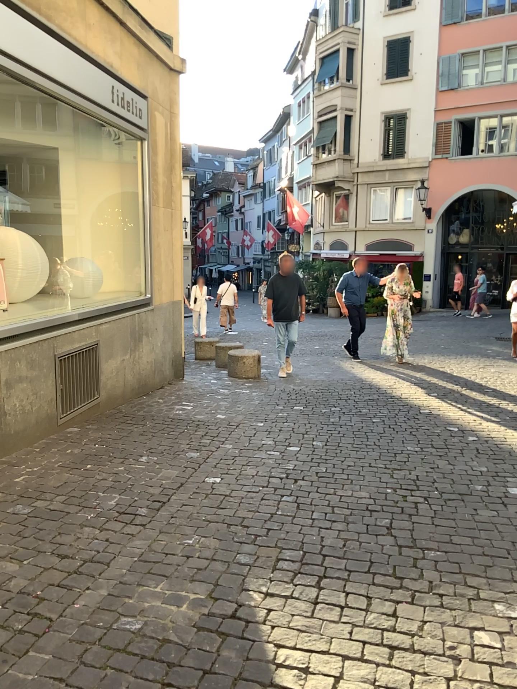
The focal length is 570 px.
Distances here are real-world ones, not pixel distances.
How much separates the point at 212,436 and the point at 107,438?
0.85 metres

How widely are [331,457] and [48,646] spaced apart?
8.69 feet

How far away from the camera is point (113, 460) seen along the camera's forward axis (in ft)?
13.3

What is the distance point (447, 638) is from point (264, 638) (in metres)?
0.68

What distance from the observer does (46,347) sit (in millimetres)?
4387

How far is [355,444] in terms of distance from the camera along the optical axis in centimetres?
469

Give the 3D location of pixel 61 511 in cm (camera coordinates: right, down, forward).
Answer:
(-107, 96, 315)

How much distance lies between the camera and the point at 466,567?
2.67 meters

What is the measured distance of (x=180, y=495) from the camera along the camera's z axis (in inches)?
137

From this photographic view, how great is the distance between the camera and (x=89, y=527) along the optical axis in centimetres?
297

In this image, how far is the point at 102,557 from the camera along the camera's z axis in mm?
2674

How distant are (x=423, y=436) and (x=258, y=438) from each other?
1431mm

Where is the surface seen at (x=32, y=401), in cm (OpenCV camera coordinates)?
(-169, 48, 430)

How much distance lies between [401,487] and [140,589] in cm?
195

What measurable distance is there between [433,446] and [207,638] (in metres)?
3.02

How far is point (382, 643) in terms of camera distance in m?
2.09

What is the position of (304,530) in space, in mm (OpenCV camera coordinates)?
(249, 1029, 3049)

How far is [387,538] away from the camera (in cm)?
297
